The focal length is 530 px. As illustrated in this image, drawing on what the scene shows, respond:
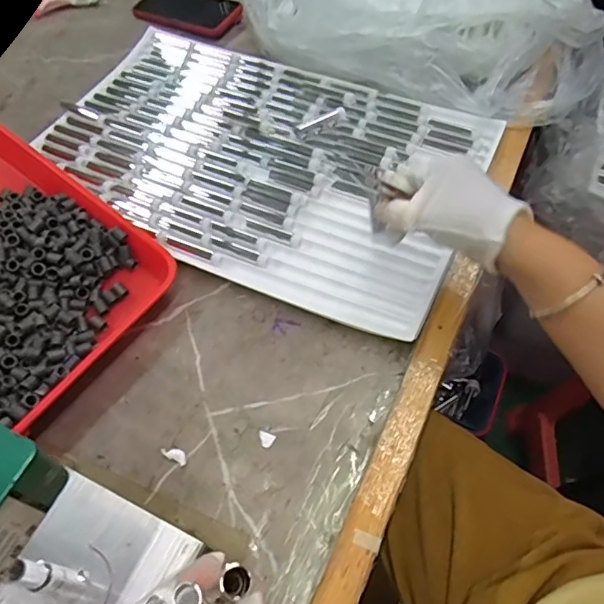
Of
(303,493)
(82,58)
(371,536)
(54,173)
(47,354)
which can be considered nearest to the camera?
(371,536)

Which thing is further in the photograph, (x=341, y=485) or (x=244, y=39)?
(x=244, y=39)

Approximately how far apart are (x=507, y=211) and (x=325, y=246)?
0.633 ft

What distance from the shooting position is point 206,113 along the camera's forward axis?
64.0 cm

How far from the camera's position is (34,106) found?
68.9cm

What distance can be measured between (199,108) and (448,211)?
1.250ft

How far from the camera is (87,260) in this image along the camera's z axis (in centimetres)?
50.8

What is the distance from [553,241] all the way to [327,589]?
295 mm

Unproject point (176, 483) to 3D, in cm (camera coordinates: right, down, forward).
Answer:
(-10.0, 14.5, 42.4)

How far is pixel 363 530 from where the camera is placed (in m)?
0.380

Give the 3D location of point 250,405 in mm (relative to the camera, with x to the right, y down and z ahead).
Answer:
(-45, 90, 459)

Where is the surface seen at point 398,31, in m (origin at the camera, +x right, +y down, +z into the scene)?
(0.112, -0.313, 0.612)

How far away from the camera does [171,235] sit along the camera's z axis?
0.536 meters

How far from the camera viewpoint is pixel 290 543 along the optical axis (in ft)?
1.304

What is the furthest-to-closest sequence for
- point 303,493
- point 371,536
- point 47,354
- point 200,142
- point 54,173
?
point 200,142
point 54,173
point 47,354
point 303,493
point 371,536

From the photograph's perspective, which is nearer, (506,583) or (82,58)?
(506,583)

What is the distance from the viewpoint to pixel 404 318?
18.59 inches

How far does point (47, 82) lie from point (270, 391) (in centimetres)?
54.8

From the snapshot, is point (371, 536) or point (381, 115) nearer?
point (371, 536)

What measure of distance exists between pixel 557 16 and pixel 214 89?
0.411 meters

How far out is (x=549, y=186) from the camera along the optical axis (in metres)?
0.714

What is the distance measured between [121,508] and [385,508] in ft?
0.619

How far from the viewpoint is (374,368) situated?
1.560 feet
